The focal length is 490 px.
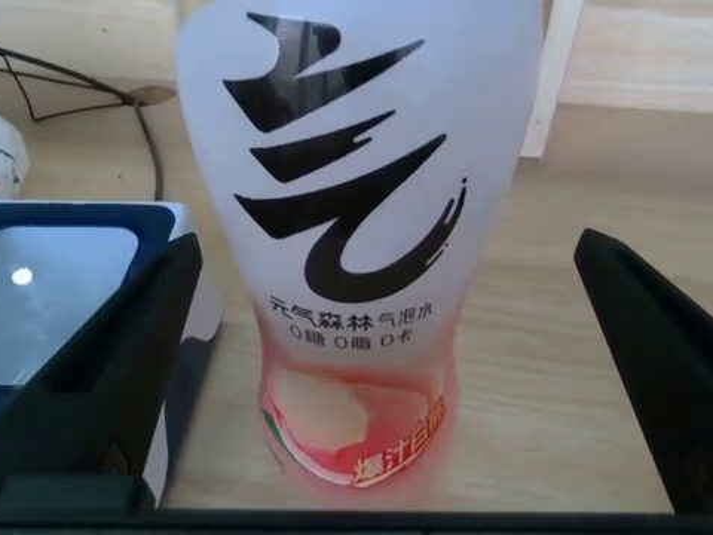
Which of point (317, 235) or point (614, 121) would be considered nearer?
point (317, 235)

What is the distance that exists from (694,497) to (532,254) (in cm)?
20.5

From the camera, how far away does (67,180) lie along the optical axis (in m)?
0.357

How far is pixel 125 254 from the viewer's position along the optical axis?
0.182 metres

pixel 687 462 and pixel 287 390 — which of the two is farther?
pixel 287 390

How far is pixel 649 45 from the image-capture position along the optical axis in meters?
0.373

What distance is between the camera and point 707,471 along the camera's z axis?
77mm

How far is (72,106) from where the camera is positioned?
441 millimetres

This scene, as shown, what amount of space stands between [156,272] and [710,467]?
0.351 feet

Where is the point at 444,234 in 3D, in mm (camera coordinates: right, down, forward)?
(15, -6, 85)

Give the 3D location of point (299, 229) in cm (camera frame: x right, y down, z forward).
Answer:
(-0.9, -0.6, 8.0)

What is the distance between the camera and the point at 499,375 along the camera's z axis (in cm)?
21.8

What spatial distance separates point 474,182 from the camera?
0.261 ft

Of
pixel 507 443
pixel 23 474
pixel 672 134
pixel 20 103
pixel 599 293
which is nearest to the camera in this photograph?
pixel 23 474

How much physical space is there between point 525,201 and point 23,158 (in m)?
0.337

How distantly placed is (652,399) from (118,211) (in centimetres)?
19.2

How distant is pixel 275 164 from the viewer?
7.2 centimetres
